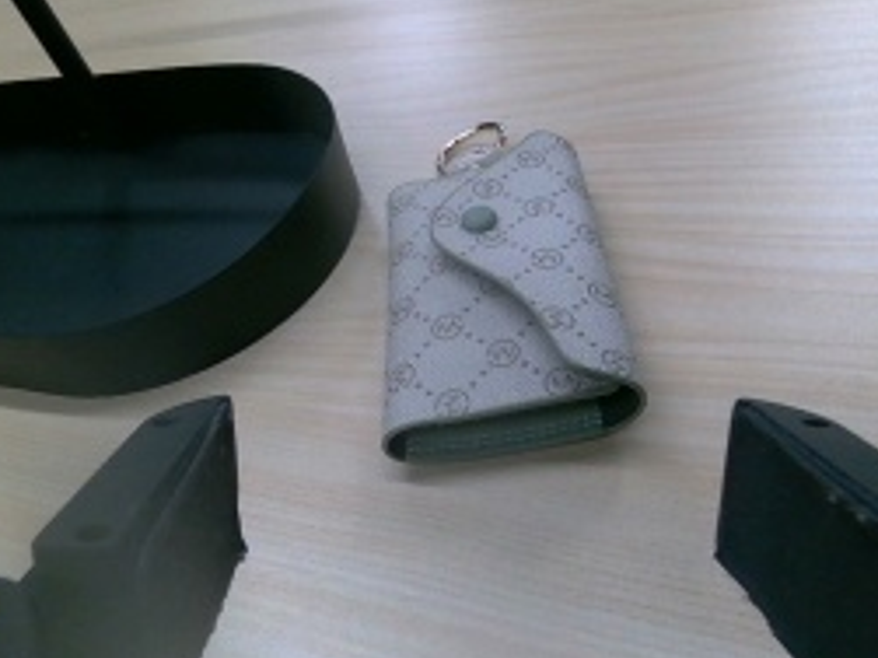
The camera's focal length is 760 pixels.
[request] How far is the grey patterned key pouch at [508, 337] from where the picture was taken? (Unit: centimeters)
[reply] 19.3 centimeters.
[request] How wide is the grey patterned key pouch at [508, 337], so I know how far to open the claw? (Unit: centimeters)
[reply] 6.2 centimeters.
